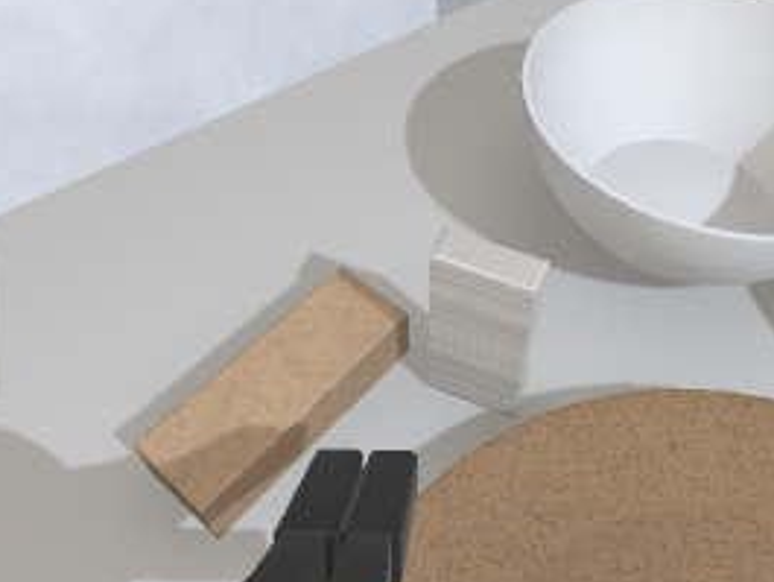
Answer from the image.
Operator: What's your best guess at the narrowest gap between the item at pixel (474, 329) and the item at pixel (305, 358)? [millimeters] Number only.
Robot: 11
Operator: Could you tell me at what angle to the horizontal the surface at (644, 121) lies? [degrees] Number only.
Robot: 51
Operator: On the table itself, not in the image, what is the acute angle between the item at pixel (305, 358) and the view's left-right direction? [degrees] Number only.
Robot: 48
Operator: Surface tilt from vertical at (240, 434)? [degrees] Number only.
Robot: 90
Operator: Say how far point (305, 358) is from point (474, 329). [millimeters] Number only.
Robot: 49
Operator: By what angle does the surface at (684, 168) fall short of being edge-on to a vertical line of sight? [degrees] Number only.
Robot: 90
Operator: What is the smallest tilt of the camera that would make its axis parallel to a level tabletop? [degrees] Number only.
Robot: 53
